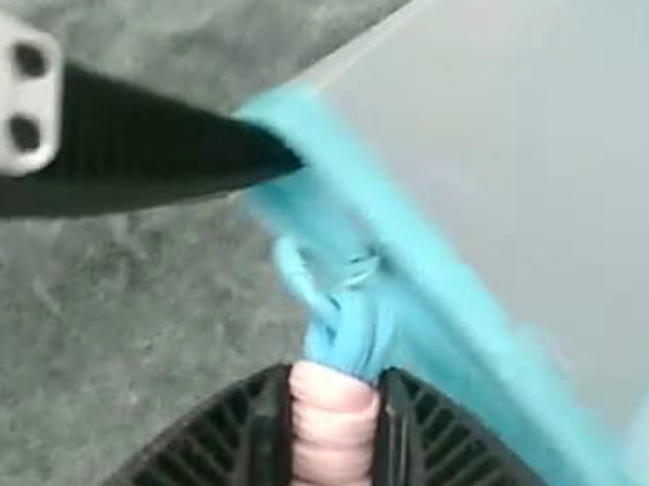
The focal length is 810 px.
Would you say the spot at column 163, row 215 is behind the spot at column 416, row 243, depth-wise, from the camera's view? yes
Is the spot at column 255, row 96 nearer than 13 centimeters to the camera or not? no
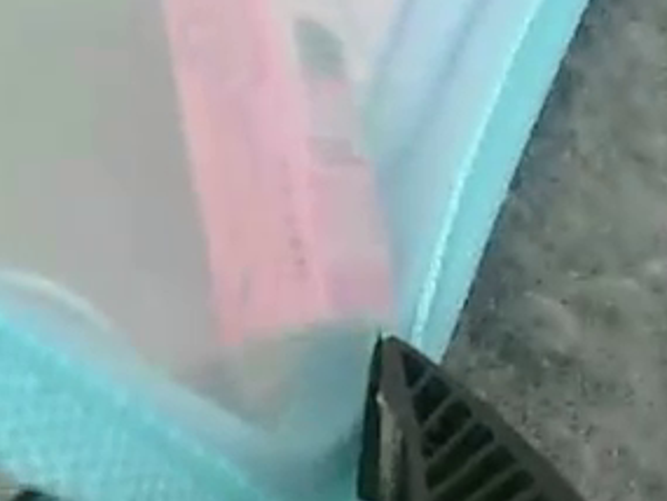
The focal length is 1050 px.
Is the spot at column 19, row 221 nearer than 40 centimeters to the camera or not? yes
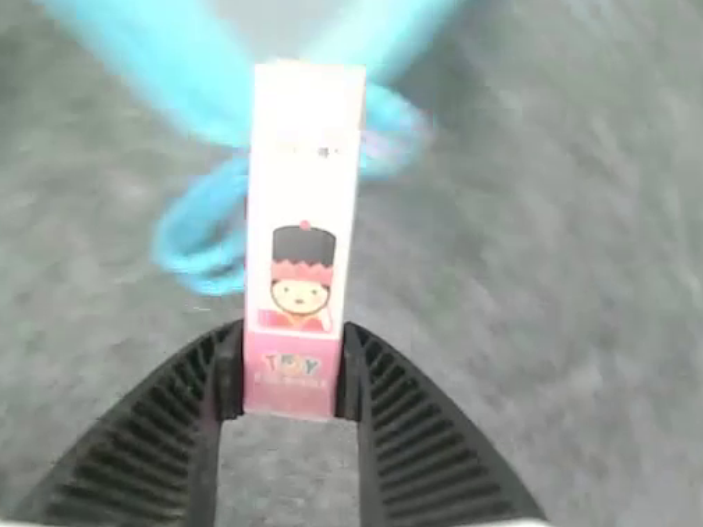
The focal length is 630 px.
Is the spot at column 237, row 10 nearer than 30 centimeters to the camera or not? yes
